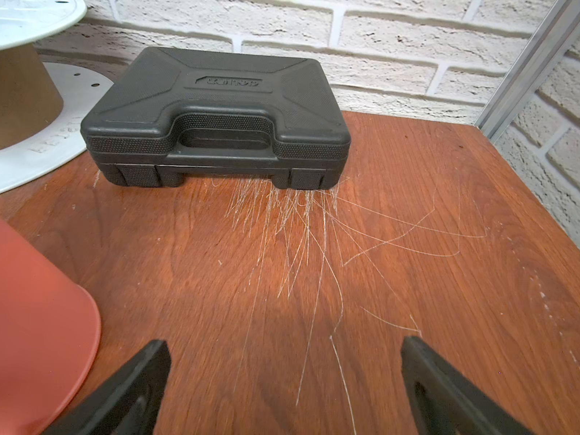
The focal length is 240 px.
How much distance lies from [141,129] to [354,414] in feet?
0.791

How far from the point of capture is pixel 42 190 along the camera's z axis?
224 mm

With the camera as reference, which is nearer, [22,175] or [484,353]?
[484,353]

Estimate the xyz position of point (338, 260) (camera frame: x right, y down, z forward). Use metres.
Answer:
(0.041, 0.034, 0.208)

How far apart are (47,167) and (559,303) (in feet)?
1.561

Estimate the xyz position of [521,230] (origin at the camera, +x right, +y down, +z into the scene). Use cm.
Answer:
(23.3, 1.2, 25.1)

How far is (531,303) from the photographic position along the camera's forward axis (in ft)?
0.659

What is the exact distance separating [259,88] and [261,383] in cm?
24.0

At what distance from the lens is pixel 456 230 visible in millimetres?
242

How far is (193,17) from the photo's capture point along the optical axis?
338 mm

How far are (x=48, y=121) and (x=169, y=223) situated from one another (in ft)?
0.705

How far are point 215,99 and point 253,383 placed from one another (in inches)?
8.66

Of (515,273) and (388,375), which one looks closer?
(388,375)

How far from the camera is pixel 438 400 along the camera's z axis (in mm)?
77

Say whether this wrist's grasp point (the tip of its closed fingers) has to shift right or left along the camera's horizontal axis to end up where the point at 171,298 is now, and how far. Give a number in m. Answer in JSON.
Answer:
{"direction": "left", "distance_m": 0.084}

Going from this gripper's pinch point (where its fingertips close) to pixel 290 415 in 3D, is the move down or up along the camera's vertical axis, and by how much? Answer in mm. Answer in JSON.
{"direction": "down", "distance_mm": 56}

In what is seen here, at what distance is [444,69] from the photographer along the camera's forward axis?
36.4 centimetres

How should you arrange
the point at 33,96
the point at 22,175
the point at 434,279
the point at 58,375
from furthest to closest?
the point at 33,96 → the point at 22,175 → the point at 434,279 → the point at 58,375

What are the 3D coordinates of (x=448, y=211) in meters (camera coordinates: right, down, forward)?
(0.166, -0.007, 0.258)

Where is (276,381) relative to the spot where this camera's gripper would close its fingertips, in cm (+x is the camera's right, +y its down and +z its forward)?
(-0.7, 4.4, 5.4)

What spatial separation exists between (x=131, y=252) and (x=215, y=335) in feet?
0.313

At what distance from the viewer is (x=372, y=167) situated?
29.3 centimetres

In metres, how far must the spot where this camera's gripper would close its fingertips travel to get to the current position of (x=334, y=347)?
0.082

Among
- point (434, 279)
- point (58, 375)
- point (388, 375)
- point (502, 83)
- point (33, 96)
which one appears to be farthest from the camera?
point (502, 83)

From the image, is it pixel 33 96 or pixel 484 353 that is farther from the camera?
pixel 33 96

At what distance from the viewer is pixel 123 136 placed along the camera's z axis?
7.72 inches

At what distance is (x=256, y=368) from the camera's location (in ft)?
0.502
